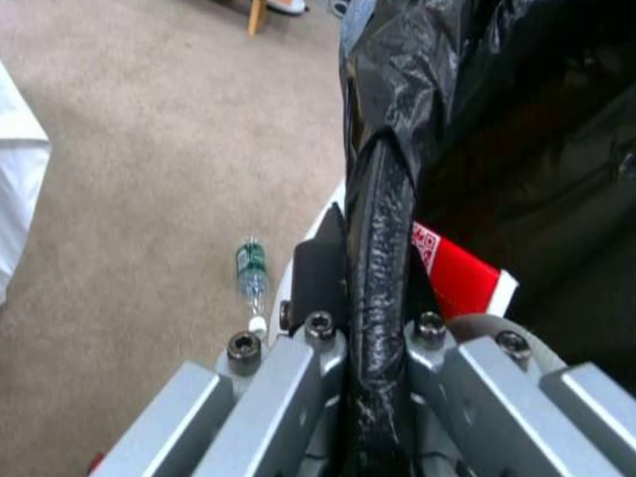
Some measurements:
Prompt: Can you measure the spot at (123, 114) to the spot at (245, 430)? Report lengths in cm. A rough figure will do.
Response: They're about 110 cm apart.

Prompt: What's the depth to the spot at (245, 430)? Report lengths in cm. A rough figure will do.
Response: 7 cm.

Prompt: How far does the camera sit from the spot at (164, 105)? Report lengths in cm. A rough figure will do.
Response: Depth: 109 cm.

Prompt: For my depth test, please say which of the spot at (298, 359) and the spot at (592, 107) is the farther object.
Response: I'd go with the spot at (592, 107).

